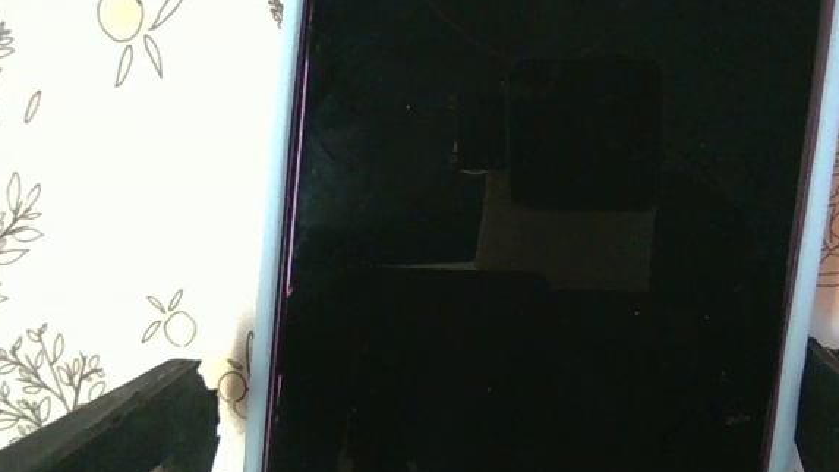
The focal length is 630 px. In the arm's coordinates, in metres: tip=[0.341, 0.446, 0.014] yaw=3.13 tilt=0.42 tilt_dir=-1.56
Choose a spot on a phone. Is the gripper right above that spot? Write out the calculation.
Phone: at (552, 148)
Going straight down, the gripper lands at: (514, 392)
Offset right in the picture ≈ 0.007 m
Offset up in the picture ≈ 0.037 m
Picture right, in the arm's axes = (cos(yaw), sin(yaw)) = (cos(3.13), sin(3.13)) = (-1.000, 0.012)
Picture up, in the arm's axes = (-sin(yaw), cos(yaw)) = (-0.012, -1.000)
Move = offset right × picture right + offset up × picture up = 0.007 × (-1.000, 0.012) + 0.037 × (-0.012, -1.000) = (-0.007, -0.037) m
Goal = tip + move = (0.341, 0.446) + (-0.007, -0.037) = (0.334, 0.409) m
Distance to move = √((-0.007)² + (-0.037)²) = 0.038 m
Lined up (within 0.02 m)? 0.038 ≥ 0.02, so no
